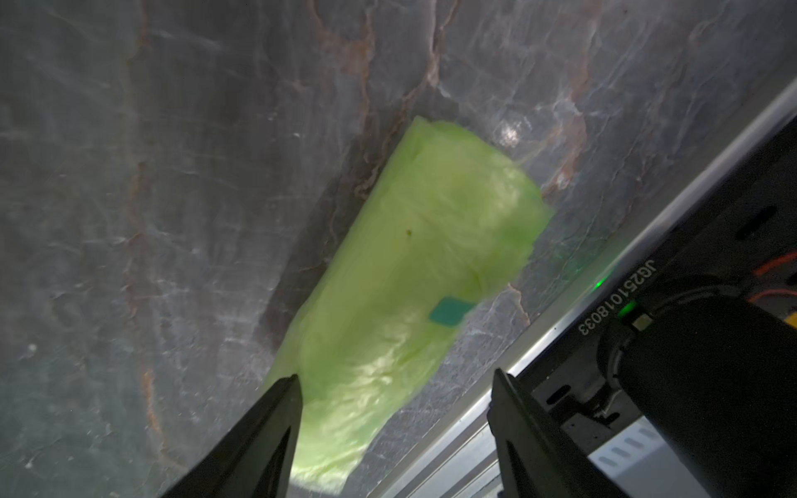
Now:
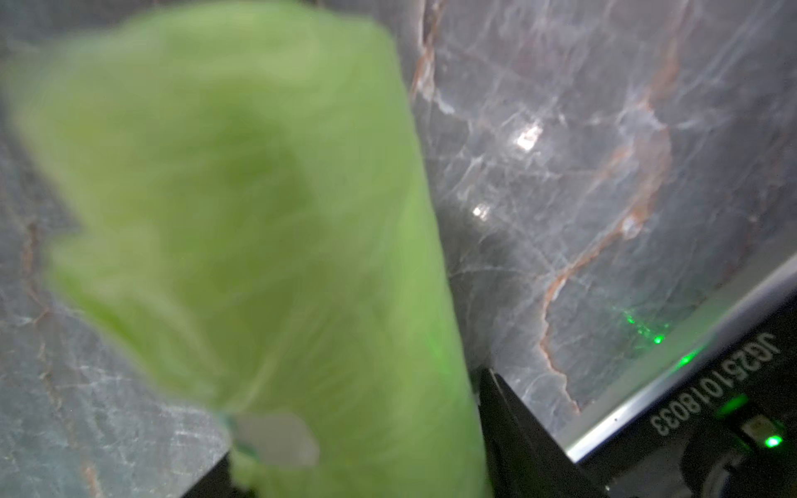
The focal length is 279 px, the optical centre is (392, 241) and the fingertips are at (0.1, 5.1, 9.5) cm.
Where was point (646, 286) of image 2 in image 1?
[573, 224]
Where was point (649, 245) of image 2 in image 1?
[574, 194]
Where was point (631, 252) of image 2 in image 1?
[563, 199]
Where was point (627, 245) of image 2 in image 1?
[560, 194]
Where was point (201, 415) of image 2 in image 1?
[248, 323]
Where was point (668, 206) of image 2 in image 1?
[585, 167]
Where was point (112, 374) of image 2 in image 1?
[181, 287]
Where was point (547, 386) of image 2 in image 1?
[507, 301]
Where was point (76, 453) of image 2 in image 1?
[138, 359]
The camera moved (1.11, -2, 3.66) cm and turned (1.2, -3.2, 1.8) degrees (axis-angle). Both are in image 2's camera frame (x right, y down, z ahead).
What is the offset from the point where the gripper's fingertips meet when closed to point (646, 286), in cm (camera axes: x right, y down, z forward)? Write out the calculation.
Same point in image 1: (573, 224)
Lens distortion: small, but non-square pixels can throw off triangulation
Estimated depth ≈ 8.5 cm
Right of the camera = (x - centre x) × depth / focal length = (646 - 392) × 8.5 / 279 = 7.7 cm
Down from the camera = (y - centre y) × depth / focal length = (286 - 241) × 8.5 / 279 = 1.4 cm
From the fingertips = (right, down, depth) - fingertips = (7.7, 1.4, 8.5) - (0.1, 5.1, 9.5) = (7.6, -3.7, -1.0) cm
Is that point where the fingertips would close? no
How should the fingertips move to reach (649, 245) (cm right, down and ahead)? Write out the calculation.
Same point in image 1: (574, 194)
Lens distortion: small
Without the rotation = (574, 194) rotated by (-1.2, 3.2, -1.8) degrees = (595, 192)
Shift in x = 595 - 649 = -54 px
Pixels from centre = 595 - 392 = 203 px
Depth = (focal length × move right - pixels from centre × move ahead) / shift = (279 × 1.11 - 203 × 3.66) / (-54) = (309.69 - 742.98) / (-54) = -433.29 / (-54) = 8.0 cm
Right of the camera = (x - centre x) × depth / focal length = (649 - 392) × 8.0 / 279 = 7.4 cm
Down from the camera = (y - centre y) × depth / focal length = (245 - 241) × 8.0 / 279 = 0.1 cm
From the fingertips = (right, down, depth) - fingertips = (7.4, 0.1, 8.0) - (0.1, 5.1, 9.5) = (7.3, -5.0, -1.5) cm
Is that point where the fingertips would close? no
